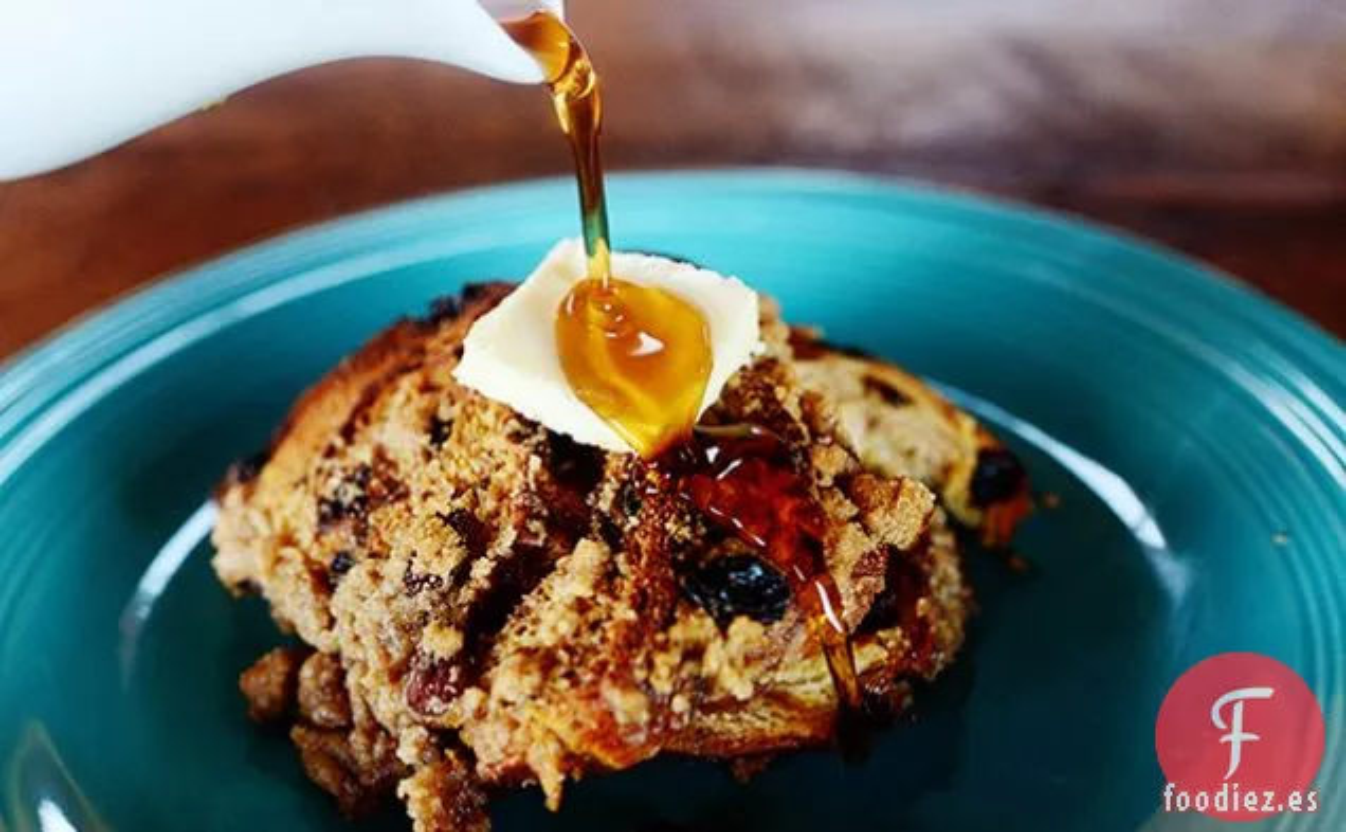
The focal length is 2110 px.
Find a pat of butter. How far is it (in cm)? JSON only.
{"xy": [532, 337], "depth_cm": 28.6}
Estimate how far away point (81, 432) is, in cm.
33.2
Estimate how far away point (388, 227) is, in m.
0.38
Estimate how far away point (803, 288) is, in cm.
36.9
